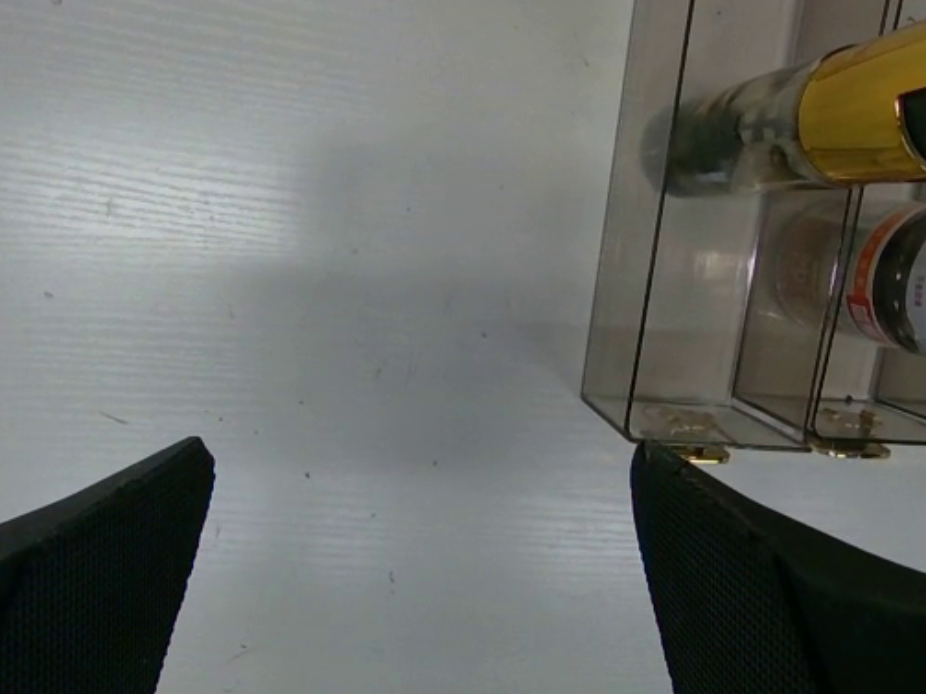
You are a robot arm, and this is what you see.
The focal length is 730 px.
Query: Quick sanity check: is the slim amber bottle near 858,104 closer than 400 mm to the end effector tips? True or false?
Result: true
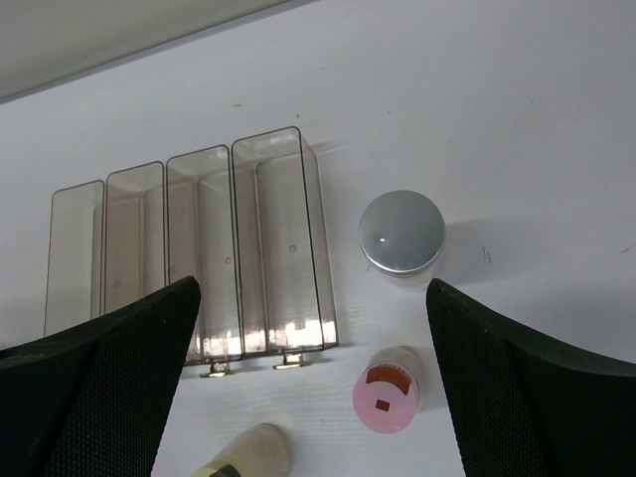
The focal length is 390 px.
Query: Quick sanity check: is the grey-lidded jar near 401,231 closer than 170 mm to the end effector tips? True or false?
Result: true
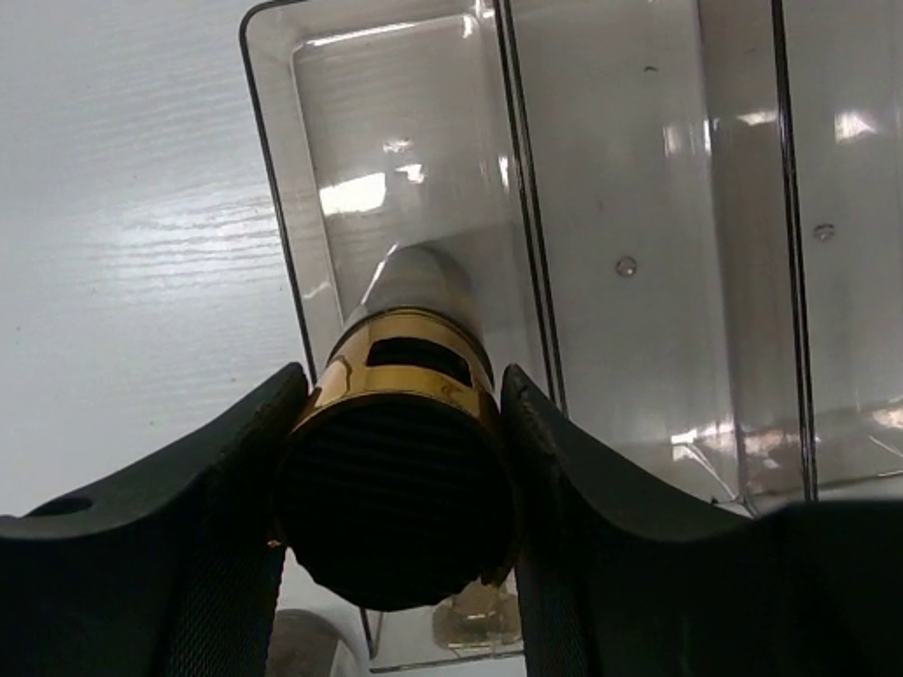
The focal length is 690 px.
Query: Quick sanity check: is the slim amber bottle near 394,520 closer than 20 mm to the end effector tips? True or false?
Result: false
